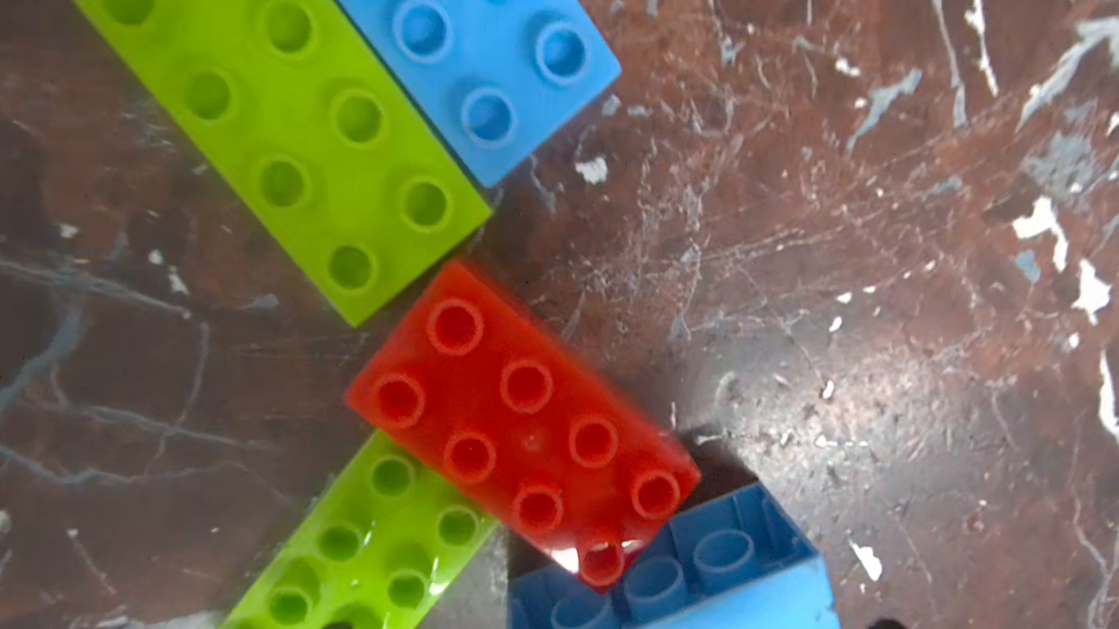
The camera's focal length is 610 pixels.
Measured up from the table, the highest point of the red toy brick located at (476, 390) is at 2.4 centimeters.
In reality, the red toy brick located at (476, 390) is 3.2 centimeters wide.
